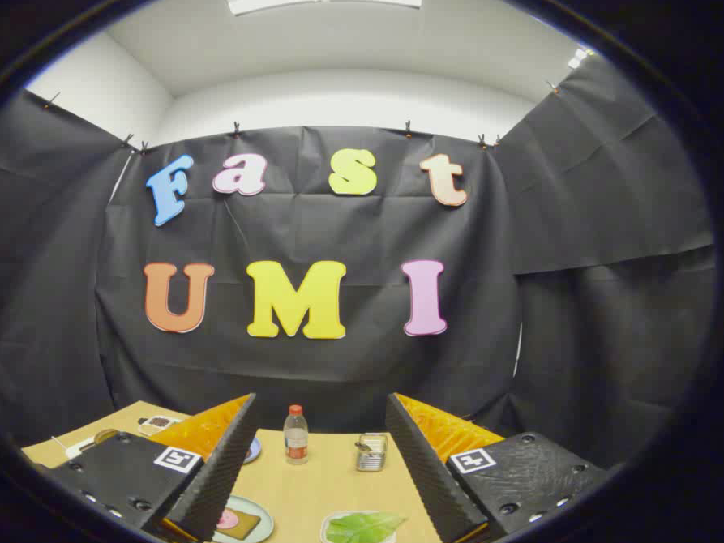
1. distance camera the spot at <364, 429>
[1] 235 centimeters
[2] 140 centimeters
[3] 83 centimeters
3
2. Report the depth value at the spot at <541, 215>.
[1] 50 centimeters
[2] 78 centimeters
2
3. the spot at <375, 446> further from lens than the spot at <528, 190>
[1] Yes
[2] No
2
4. how about the spot at <163, 341>, is it farther than 59 centimeters from the camera
[1] Yes
[2] No
1
5. Estimate the camera's range to the spot at <382, 413>.
[1] 85 centimeters
[2] 59 centimeters
1
6. depth from camera for the spot at <280, 399>
[1] 30 centimeters
[2] 81 centimeters
[3] 50 centimeters
2
